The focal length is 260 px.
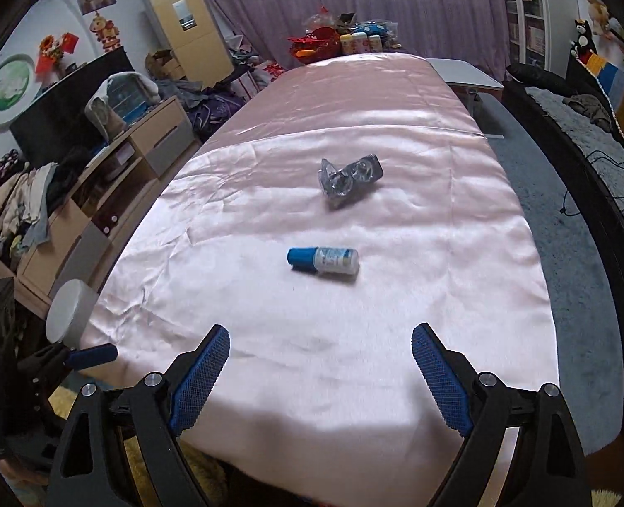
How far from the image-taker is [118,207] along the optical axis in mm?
1218

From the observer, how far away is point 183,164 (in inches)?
60.30

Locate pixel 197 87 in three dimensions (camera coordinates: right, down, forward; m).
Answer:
(-0.897, -1.298, 1.529)

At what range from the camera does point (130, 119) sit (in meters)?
1.14

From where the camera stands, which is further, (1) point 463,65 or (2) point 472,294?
(1) point 463,65

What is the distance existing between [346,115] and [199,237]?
0.966 ft

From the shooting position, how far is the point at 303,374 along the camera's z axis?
0.16 m

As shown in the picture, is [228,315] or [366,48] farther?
[366,48]

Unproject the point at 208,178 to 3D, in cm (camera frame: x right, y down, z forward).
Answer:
(-16.3, -11.8, 36.7)

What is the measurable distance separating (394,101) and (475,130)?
16.4cm

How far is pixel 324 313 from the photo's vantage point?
0.596 feet

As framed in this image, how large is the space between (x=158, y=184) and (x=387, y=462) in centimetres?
172.4

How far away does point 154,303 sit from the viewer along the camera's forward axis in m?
0.24

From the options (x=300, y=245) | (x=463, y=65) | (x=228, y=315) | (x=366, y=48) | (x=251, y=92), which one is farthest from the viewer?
(x=251, y=92)

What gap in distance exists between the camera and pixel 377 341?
15.7 centimetres

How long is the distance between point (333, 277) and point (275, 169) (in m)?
0.19

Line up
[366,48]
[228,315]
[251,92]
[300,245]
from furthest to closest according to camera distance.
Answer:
1. [251,92]
2. [366,48]
3. [300,245]
4. [228,315]

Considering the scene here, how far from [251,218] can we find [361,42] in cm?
93.7

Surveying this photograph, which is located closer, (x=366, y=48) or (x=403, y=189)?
(x=403, y=189)

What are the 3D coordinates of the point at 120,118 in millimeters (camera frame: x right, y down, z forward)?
(-1162, -825, 1054)

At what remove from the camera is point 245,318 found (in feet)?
0.65

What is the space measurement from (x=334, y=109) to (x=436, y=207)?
0.30 metres

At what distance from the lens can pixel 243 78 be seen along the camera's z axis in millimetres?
1696
